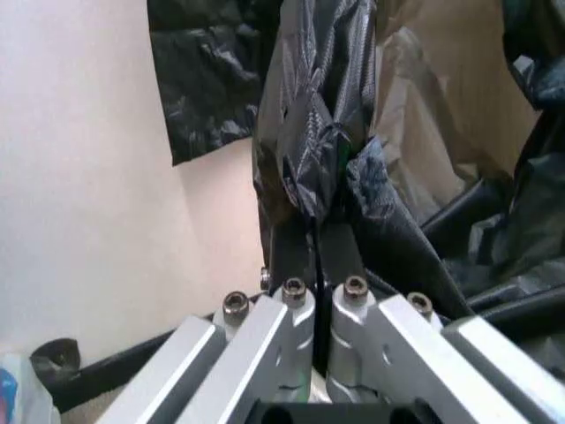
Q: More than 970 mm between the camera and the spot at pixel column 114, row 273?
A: no
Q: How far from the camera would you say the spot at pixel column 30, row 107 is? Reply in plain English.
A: The camera sees the spot at pixel column 30, row 107 at a depth of 359 mm.
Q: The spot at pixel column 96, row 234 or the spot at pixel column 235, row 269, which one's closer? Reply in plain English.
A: Between the spot at pixel column 235, row 269 and the spot at pixel column 96, row 234, the one closer to the camera is the spot at pixel column 96, row 234.
